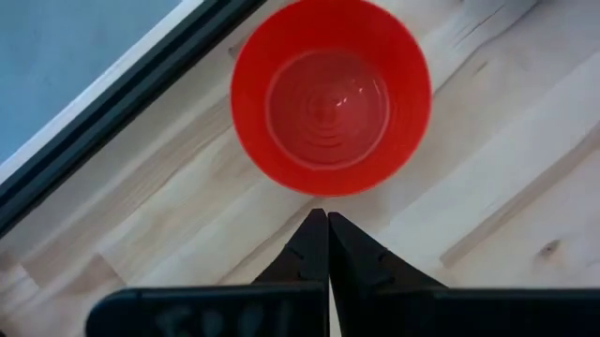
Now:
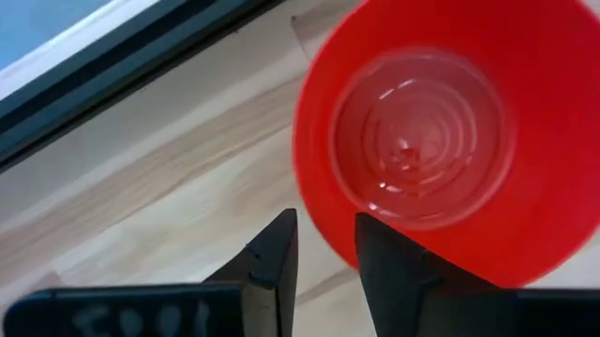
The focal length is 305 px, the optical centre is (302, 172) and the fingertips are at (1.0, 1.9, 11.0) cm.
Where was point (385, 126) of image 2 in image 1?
[306, 102]
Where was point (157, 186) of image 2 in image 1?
[161, 176]
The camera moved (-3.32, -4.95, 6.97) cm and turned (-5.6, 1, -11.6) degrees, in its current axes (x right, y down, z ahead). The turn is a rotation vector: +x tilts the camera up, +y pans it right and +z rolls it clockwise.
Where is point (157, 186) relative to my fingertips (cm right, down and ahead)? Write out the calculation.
Same point in image 1: (161, 176)
Lens distortion: small
Without the rotation = (161, 176) rotated by (5.6, -1, 11.6) degrees = (158, 117)
Disparity in y = 117 - 186 = -69 px
Pixels from centre = 117 - 172 = -55 px
Depth = (focal length · move down - pixels from centre · move ahead) / disparity = (305 · (-4.95) - (-55) · 6.97) / (-69) = (-1509.75 - (-383.35)) / (-69) = -1126.4 / (-69) = 16.3 cm
Right of the camera = (x - centre x) · depth / focal length = (157 - 302) · 16.3 / 305 = -7.7 cm
Down from the camera = (y - centre y) · depth / focal length = (186 - 172) · 16.3 / 305 = 0.7 cm
From the fingertips = (right, down, depth) - fingertips = (-7.7, 0.7, 16.3) - (1.0, 1.9, 11.0) = (-8.7, -1.2, 5.3) cm
Between the fingers? no
